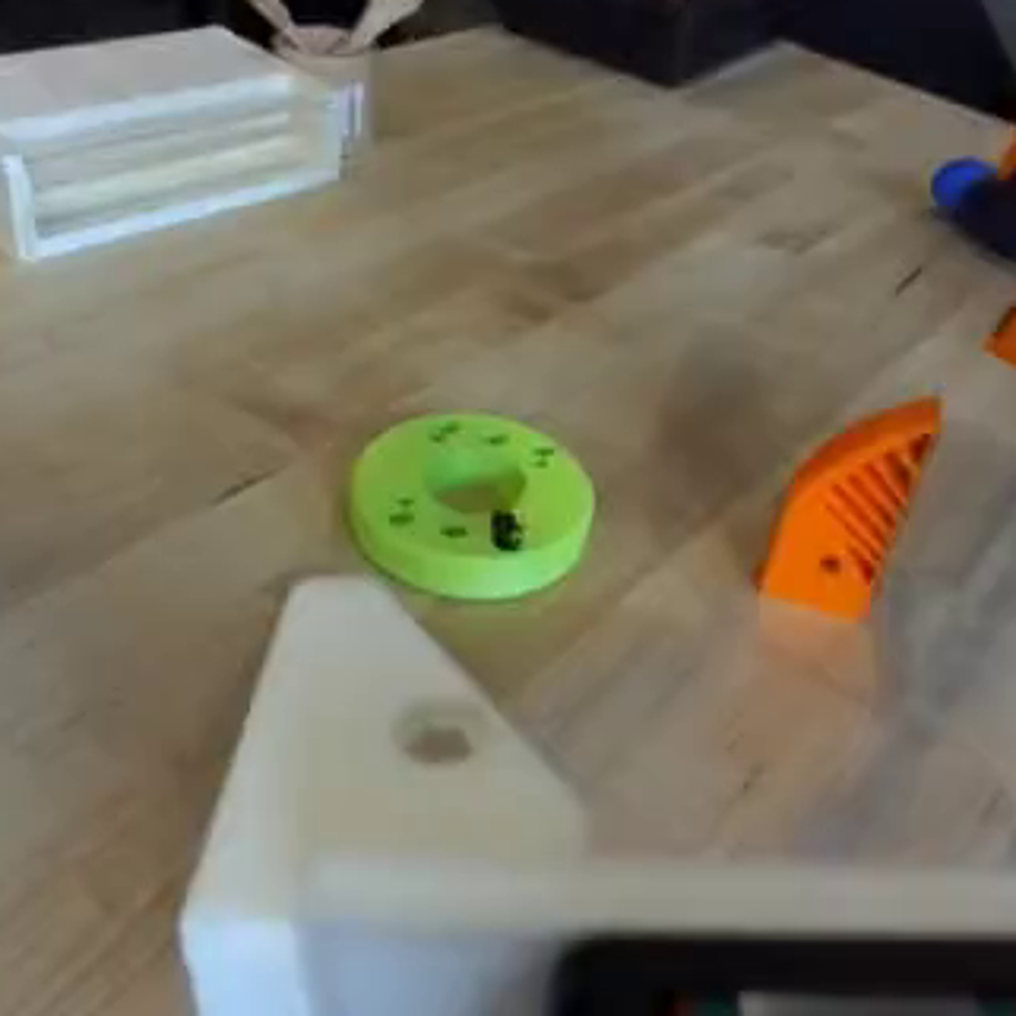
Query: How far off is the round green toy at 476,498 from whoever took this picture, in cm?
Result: Approximately 43.3cm.
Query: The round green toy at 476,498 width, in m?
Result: 0.086m or so.
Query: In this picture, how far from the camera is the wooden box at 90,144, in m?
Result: The depth is 0.537m.
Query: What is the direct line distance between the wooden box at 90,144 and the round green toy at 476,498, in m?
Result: Around 0.270m, point to point.
